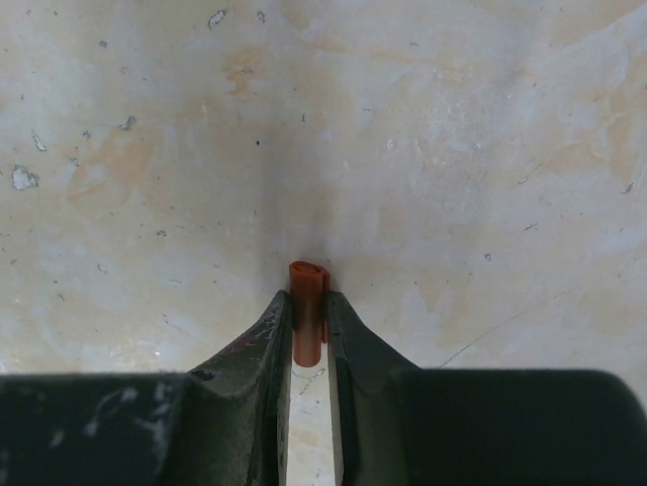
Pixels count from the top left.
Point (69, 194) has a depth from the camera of 5.3 in.
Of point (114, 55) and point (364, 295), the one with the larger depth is point (364, 295).
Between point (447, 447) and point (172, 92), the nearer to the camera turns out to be point (447, 447).
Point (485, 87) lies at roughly 4.7 in from the camera.
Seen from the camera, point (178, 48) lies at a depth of 4.6 in.
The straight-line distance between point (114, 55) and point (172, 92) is 0.8 in.
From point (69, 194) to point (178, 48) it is 2.5 in.
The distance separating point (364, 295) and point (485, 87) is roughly 3.2 in.
